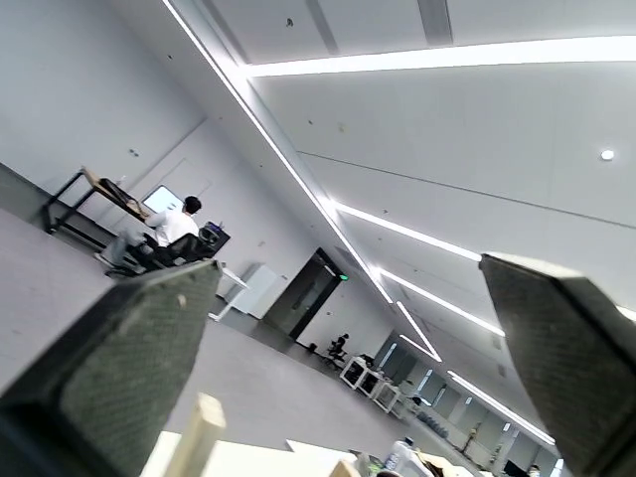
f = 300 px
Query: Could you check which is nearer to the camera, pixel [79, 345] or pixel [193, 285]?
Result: pixel [79, 345]
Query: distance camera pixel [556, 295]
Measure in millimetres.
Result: 60 mm
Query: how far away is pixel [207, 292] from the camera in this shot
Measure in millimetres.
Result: 84 mm
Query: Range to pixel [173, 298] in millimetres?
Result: 65 mm
